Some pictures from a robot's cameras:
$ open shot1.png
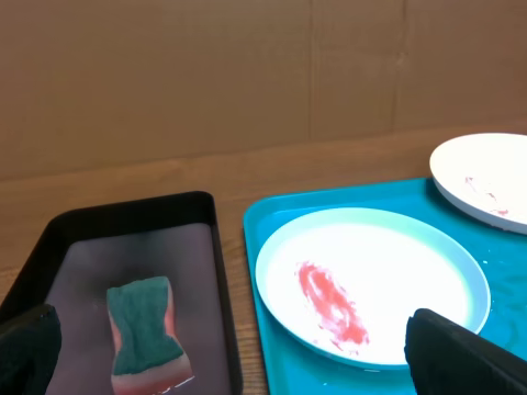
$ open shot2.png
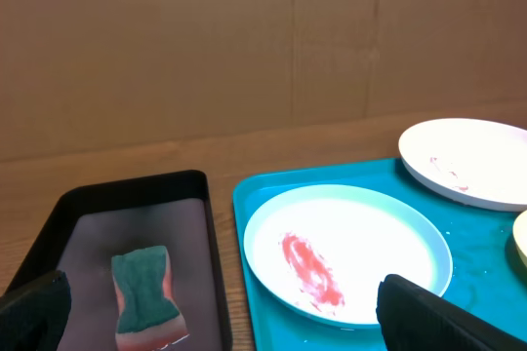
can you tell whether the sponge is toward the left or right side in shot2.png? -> left
